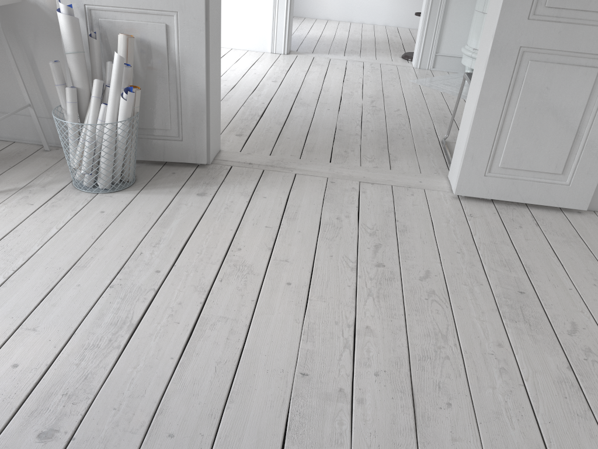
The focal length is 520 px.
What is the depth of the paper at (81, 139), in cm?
241.6
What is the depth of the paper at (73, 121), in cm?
240.4
